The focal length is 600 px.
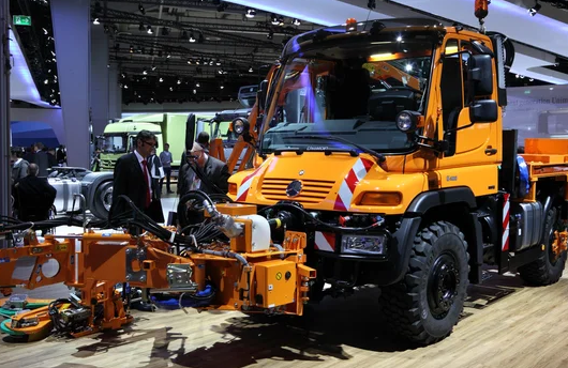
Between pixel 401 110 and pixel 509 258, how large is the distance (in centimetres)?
214

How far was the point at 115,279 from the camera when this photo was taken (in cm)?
394

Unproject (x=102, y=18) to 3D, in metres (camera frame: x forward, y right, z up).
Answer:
(19.75, -6.00, 5.47)

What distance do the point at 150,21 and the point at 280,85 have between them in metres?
16.0

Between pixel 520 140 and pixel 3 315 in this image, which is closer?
pixel 3 315

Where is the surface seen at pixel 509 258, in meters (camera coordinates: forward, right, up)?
(5.68, 2.14, -0.71)

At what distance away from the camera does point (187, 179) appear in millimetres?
6879

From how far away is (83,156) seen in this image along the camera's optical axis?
14938mm

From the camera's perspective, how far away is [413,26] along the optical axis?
15.0 feet

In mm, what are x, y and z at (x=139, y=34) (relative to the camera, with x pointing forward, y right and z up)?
(24440, -5894, 6112)

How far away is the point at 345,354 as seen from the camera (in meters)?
4.40

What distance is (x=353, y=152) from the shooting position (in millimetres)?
4412

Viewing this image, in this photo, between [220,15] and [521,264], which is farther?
[220,15]

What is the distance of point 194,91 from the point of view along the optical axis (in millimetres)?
38222

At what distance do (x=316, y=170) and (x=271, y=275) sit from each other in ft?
3.29

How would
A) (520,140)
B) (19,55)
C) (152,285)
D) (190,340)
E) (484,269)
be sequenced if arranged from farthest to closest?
(19,55)
(520,140)
(484,269)
(190,340)
(152,285)

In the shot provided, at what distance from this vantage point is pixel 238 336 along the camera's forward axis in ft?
15.8

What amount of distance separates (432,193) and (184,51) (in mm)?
22384

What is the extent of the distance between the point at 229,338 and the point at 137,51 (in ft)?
76.7

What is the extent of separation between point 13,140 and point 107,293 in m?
24.2

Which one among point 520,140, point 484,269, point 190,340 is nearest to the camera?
point 190,340

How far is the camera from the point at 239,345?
460 centimetres
